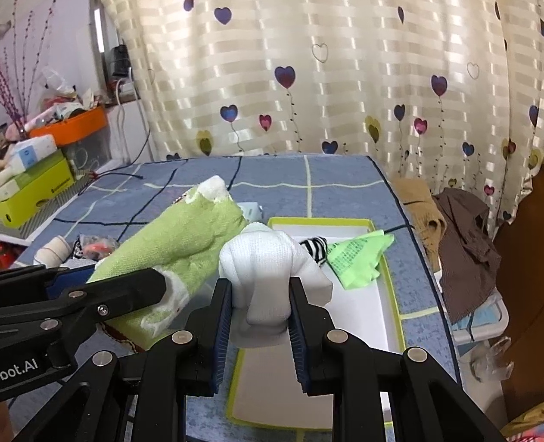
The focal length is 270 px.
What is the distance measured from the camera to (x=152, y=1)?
50.3cm

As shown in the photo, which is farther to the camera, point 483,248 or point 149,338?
point 483,248

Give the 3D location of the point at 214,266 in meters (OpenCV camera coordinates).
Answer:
(-0.033, 0.027, 0.151)

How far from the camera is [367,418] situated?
0.048 meters

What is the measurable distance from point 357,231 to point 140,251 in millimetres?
325

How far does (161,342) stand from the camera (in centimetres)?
7.3

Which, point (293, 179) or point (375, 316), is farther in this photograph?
point (293, 179)

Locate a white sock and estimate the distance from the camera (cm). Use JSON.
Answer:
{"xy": [269, 269], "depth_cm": 11.1}

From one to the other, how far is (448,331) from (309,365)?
0.856 ft

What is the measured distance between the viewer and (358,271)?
1.043ft

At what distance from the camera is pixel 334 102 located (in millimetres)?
643

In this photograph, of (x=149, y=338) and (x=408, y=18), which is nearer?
(x=149, y=338)

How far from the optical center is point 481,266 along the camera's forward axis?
23.59 inches

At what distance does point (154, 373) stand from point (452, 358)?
11.42 inches

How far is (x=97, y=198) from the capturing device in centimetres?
56.5

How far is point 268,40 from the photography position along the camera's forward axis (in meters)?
0.587

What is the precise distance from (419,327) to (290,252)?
234 mm

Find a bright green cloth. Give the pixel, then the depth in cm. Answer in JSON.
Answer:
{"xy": [360, 254], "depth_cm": 32.2}

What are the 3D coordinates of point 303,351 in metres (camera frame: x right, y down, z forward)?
(0.010, 0.041, 0.077)
